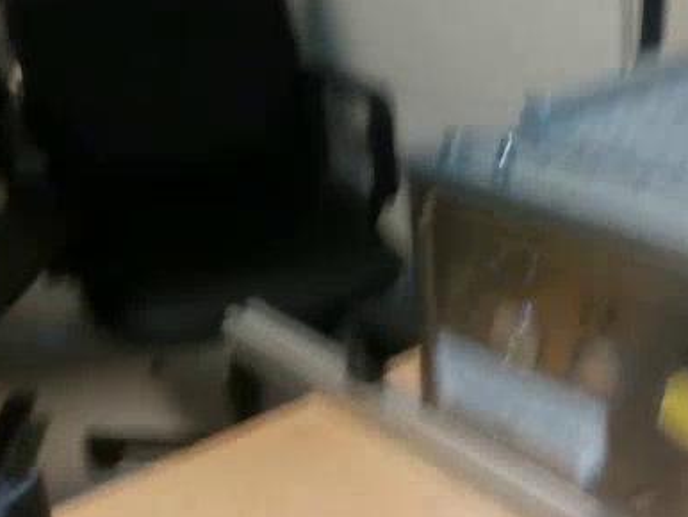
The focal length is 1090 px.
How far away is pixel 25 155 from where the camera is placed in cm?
166.1

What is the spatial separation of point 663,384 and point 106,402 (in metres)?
2.131

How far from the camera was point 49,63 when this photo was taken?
1.683m

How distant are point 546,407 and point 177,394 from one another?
6.701ft

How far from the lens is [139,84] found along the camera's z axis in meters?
1.769

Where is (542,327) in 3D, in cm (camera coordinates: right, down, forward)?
(5.7, 2.0, 31.0)

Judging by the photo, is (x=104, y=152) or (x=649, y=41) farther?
(x=104, y=152)

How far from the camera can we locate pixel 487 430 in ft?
1.136

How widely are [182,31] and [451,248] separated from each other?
153.5cm

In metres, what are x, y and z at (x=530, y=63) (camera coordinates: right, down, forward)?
(0.275, -0.289, 1.607)

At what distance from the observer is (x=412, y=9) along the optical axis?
177.7cm

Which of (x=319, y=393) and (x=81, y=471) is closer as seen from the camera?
(x=319, y=393)

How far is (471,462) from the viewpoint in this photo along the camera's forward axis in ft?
2.275

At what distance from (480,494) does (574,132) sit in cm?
38.8

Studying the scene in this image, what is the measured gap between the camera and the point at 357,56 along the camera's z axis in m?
1.948

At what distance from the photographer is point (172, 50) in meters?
1.790

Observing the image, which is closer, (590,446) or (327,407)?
(590,446)

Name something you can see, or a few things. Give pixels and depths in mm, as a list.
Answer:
- black office chair (166, 90): 1797 mm
- yellow button (685, 409): 276 mm
